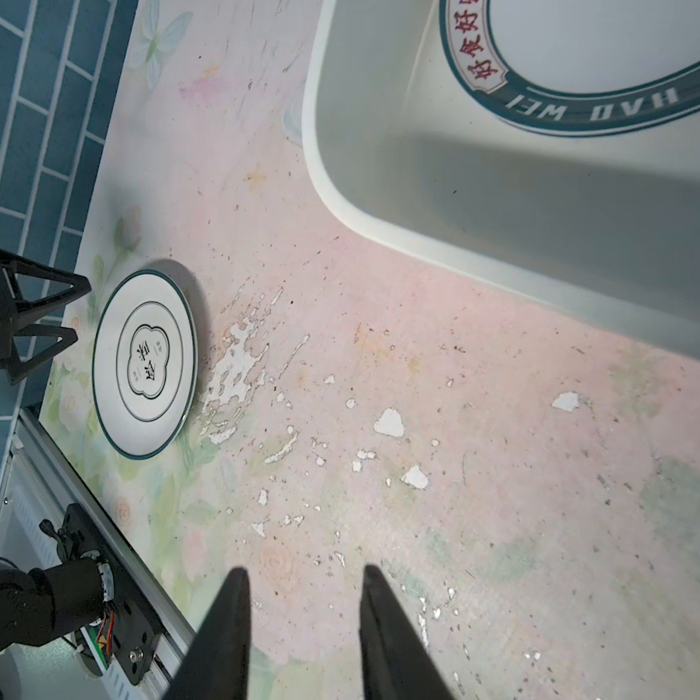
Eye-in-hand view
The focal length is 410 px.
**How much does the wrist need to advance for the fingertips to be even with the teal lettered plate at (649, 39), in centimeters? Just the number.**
16.3

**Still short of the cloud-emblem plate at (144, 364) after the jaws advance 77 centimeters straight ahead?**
No

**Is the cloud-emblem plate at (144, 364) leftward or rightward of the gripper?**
left

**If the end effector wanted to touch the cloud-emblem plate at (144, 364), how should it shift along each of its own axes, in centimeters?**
left: 15.7; down: 11.7; forward: 31.1

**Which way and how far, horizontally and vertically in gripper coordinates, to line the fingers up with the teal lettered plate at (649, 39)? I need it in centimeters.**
right: 16.2; up: 12.3

